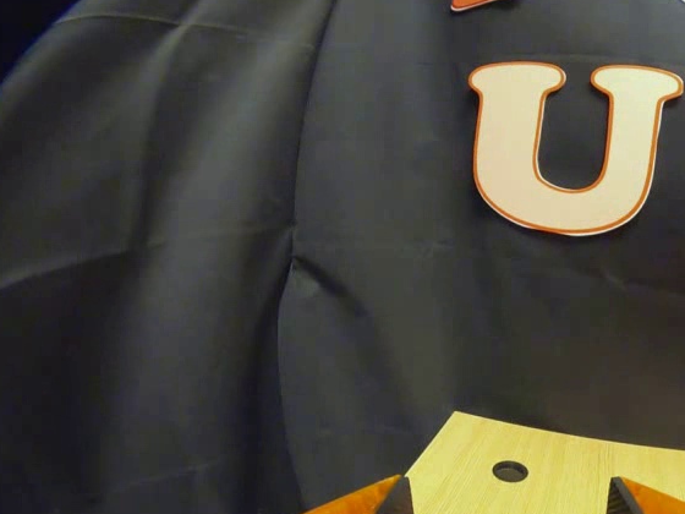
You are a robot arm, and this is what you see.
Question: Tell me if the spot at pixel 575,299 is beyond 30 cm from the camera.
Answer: yes

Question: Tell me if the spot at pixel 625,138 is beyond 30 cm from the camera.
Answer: yes

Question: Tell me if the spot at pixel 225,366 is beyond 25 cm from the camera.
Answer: yes

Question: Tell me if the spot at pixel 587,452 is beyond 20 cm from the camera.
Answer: yes

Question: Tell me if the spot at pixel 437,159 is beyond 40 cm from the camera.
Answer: yes

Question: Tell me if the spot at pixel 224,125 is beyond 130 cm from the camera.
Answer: no

